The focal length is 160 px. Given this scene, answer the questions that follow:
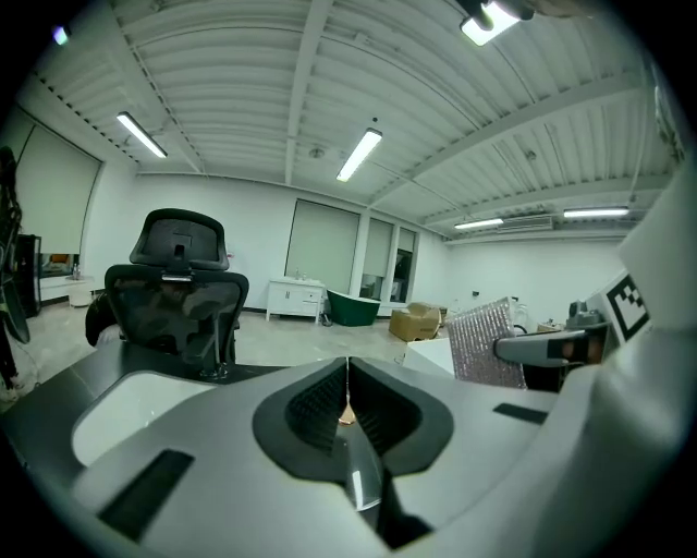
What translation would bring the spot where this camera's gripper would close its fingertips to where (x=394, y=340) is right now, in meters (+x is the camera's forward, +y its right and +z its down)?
(2.689, 0.837, 1.071)

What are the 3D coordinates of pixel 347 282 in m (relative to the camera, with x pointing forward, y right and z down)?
(4.024, 0.003, 0.113)

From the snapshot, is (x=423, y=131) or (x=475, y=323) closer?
(x=475, y=323)

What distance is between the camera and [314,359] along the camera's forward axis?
1.837 metres

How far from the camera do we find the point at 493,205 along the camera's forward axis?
2500 mm

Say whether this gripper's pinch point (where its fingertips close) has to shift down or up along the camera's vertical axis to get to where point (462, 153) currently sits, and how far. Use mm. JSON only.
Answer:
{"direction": "up", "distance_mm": 1656}

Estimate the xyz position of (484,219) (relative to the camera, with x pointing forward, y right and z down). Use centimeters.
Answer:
(295.1, 304.3, -131.2)

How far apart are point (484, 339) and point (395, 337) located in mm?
3087

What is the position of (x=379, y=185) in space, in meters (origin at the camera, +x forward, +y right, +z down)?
(3.103, 0.653, -1.907)

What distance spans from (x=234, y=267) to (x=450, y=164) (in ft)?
13.908

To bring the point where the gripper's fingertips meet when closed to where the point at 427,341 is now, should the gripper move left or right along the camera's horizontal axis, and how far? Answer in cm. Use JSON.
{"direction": "right", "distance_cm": 71.1}

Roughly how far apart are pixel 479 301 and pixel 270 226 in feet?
18.537

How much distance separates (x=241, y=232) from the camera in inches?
117.17

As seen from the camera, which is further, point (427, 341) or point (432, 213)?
point (432, 213)

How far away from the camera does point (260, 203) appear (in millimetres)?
3101

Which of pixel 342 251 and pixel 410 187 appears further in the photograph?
pixel 342 251

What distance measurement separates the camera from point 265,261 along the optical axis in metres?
3.210

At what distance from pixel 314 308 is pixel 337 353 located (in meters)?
1.233

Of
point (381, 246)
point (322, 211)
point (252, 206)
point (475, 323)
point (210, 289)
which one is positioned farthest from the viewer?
point (381, 246)

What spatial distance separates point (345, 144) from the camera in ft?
6.689

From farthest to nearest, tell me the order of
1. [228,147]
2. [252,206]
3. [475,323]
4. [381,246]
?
[381,246]
[252,206]
[228,147]
[475,323]

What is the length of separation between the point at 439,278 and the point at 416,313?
8.112 feet

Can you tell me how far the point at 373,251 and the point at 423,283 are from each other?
184.6 cm

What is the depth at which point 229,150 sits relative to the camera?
6.978 feet

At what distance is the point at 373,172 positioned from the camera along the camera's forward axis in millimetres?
2687

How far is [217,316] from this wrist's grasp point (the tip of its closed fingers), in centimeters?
40.4

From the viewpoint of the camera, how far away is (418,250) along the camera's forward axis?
450.8 cm
